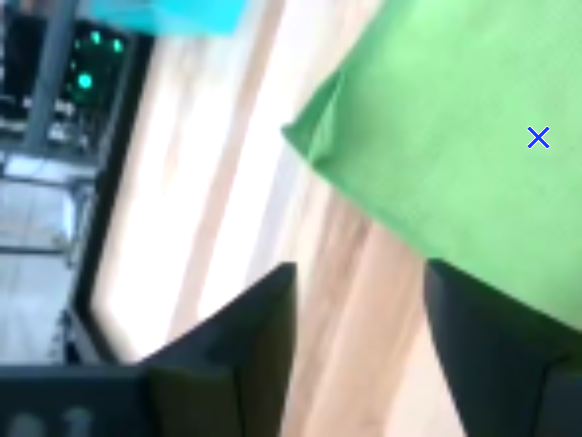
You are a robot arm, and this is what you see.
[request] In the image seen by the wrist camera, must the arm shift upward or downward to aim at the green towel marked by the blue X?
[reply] up
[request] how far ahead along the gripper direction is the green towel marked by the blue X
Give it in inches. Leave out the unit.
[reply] 2.4
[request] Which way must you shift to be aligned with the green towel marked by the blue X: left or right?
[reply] right
